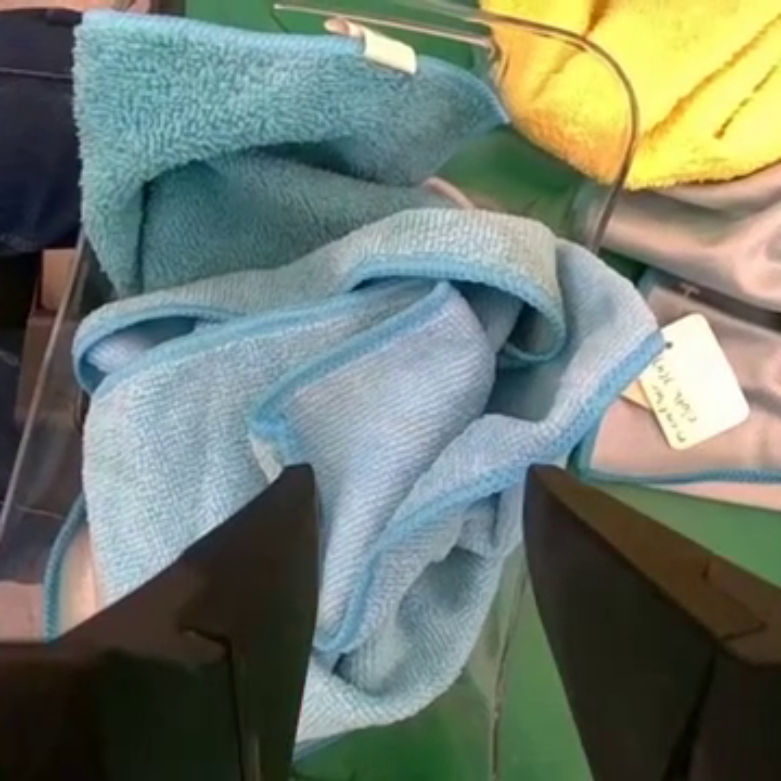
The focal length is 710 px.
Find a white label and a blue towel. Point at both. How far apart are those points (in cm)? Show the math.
White label: at (686, 387), depth ≈ 29.3 cm
Blue towel: at (372, 337), depth ≈ 20.5 cm
Gap in the image plane ≈ 13.4 cm
Depth gap = 29.3 - 20.5 = 8.8 cm
Straight-line distance = √(gap in the image plane² + depth gap²) = √(13.4² + 8.8²) = 16.0 cm
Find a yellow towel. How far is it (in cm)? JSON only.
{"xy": [773, 79], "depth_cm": 27.8}
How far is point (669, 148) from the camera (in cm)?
27.6
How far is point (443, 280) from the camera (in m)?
0.20
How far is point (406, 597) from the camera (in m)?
0.20
